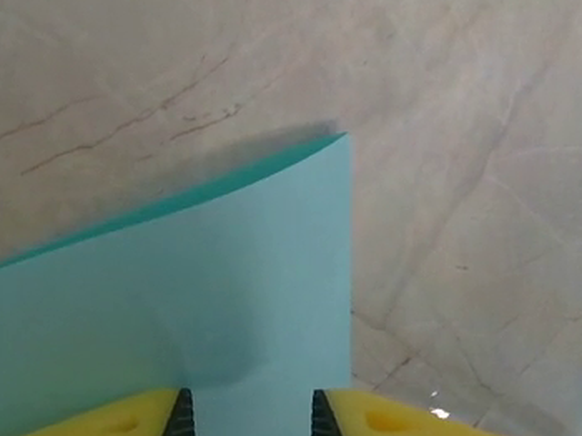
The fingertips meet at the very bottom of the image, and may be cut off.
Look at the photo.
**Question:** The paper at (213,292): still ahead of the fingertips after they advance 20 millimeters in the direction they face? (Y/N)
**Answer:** N

